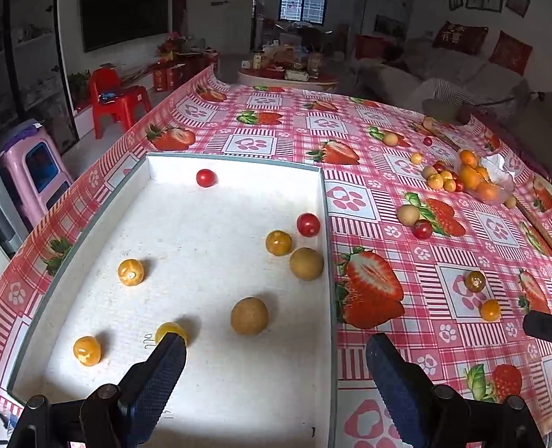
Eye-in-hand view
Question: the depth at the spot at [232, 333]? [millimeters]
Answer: 179 millimeters

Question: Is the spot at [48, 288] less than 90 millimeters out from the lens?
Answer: no

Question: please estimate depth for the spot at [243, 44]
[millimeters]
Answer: 3973 millimeters

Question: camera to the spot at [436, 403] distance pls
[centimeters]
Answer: 5.7 centimeters

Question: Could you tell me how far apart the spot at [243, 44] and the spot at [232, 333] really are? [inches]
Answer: 196.9 inches

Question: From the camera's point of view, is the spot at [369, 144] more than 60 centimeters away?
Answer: no

